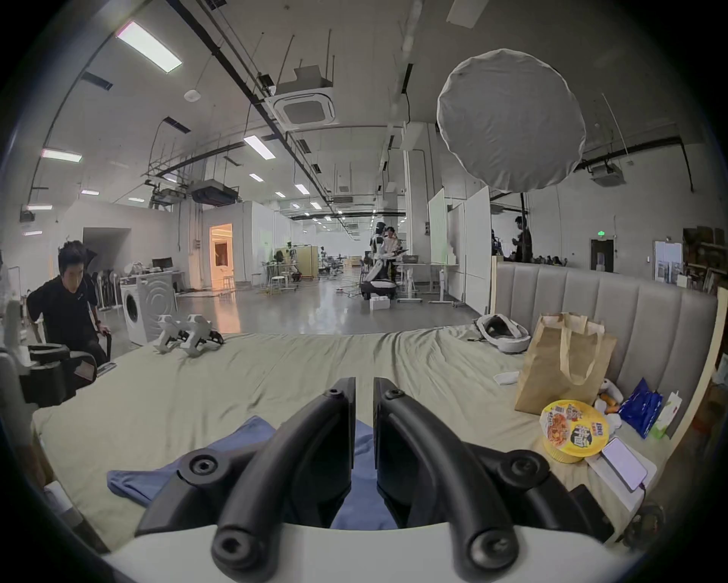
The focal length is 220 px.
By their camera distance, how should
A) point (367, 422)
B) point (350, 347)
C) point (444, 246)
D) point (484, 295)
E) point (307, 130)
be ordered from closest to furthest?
1. point (367, 422)
2. point (350, 347)
3. point (484, 295)
4. point (444, 246)
5. point (307, 130)

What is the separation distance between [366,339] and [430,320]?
84.30 inches

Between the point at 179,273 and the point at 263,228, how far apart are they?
334.7 cm

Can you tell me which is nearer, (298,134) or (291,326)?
(291,326)

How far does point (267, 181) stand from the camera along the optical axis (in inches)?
265.38

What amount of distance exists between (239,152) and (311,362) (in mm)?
7276

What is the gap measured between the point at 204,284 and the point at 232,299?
2.701 m

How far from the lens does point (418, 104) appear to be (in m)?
3.869

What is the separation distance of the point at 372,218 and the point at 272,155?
399.7 cm

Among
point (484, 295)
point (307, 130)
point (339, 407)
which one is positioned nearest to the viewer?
point (339, 407)

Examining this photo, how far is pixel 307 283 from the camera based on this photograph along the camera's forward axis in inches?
263.34

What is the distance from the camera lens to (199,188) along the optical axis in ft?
15.672

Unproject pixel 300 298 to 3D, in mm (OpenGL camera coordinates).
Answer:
(-1477, -136, -4844)

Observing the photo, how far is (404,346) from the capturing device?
905 millimetres

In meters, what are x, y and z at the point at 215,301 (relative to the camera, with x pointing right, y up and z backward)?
(-3.807, -0.237, -4.682)

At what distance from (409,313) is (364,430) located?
2.994 m

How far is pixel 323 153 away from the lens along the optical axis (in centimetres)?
626.0

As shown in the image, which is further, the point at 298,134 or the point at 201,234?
the point at 201,234

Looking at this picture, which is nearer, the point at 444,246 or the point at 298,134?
the point at 444,246

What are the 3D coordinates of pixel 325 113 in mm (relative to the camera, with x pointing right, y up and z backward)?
(-616, 2883, -2670)

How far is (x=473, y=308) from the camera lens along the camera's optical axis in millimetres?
3371

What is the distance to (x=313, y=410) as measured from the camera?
7.4 centimetres

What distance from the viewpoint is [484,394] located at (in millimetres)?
516
